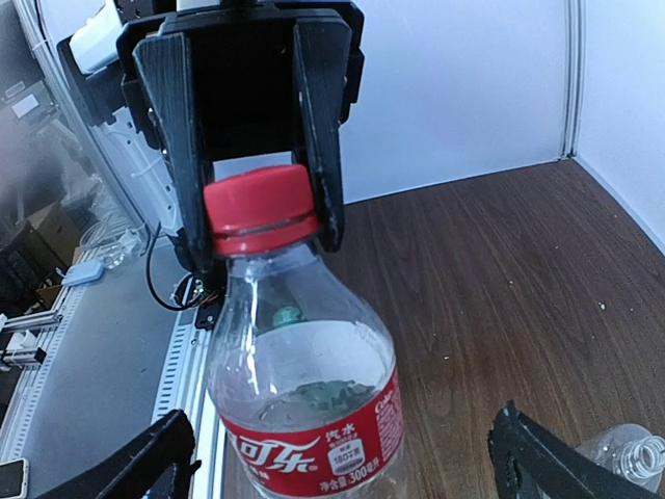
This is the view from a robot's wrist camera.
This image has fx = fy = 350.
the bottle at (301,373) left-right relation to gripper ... Left
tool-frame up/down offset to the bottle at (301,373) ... 20 millimeters up
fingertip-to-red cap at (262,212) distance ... 66 millimeters
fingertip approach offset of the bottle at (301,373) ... 6 millimeters
